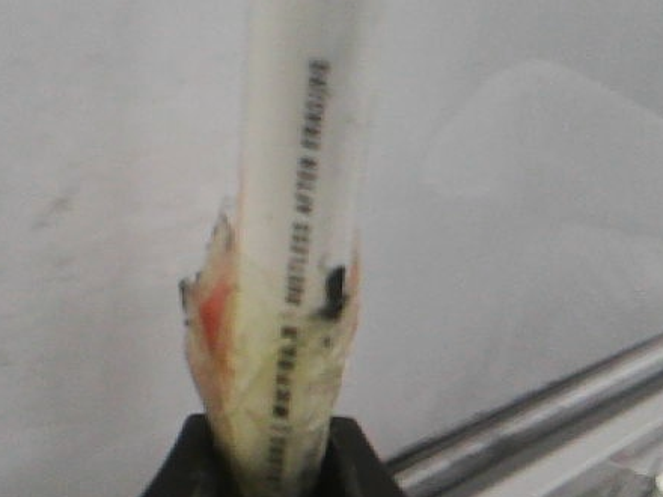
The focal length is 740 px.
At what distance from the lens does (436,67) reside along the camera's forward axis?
0.144 m

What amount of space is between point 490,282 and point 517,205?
21mm

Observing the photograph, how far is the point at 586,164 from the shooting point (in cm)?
19.5

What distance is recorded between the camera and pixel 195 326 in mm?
95

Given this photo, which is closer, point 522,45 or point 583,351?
point 522,45

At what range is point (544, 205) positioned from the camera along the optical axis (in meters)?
0.191

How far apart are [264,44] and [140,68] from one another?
0.128 feet

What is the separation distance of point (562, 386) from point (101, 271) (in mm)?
186

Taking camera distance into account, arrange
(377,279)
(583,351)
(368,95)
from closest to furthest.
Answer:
(368,95) → (377,279) → (583,351)

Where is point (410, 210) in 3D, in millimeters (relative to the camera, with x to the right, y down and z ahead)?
(16, -8, 157)

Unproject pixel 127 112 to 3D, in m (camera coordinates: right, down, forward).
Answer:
(-0.029, -0.020, 0.105)

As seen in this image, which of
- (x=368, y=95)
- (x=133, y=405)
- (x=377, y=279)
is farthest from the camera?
(x=377, y=279)

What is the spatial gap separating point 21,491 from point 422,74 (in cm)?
10.3

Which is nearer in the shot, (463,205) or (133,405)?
(133,405)

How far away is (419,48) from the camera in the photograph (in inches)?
5.48

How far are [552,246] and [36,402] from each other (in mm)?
139

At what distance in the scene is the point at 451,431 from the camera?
0.717ft

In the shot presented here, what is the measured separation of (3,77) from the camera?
9.2 centimetres

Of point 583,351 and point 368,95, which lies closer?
point 368,95

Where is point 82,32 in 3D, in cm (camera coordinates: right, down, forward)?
(-3.3, -2.8, 9.6)

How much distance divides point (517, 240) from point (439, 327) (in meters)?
0.029

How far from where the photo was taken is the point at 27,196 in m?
0.101

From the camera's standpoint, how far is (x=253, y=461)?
9.3 centimetres
